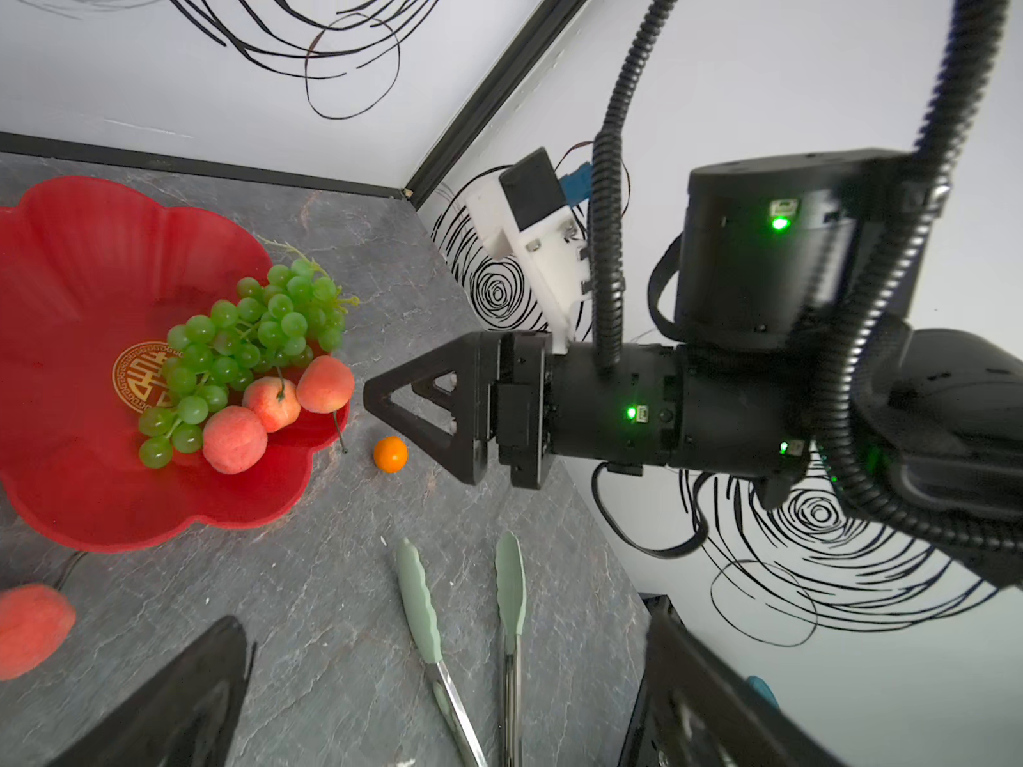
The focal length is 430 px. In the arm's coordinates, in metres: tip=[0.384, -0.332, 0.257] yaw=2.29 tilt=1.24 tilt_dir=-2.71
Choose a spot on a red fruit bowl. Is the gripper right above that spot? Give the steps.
Red fruit bowl: at (5, 318)
Spot straight below the gripper: (169, 711)
Error right in the image ≈ -0.159 m
Error up in the image ≈ 0.179 m
Image right, in the arm's axes = (cos(yaw), sin(yaw)) = (cos(2.29), sin(2.29)) = (-0.659, 0.752)
Image up, in the arm's axes = (-sin(yaw), cos(yaw)) = (-0.752, -0.659)
Move = error right * image right + error up * image up = -0.159 * (-0.659, 0.752) + 0.179 * (-0.752, -0.659) = (-0.030, -0.238) m
Goal = tip + move = (0.384, -0.332) + (-0.030, -0.238) = (0.354, -0.570) m
Distance to move = sqrt((-0.030)^2 + (-0.238)^2) = 0.240 m
Lined up (within 0.02 m)? 0.240 >= 0.02, so no
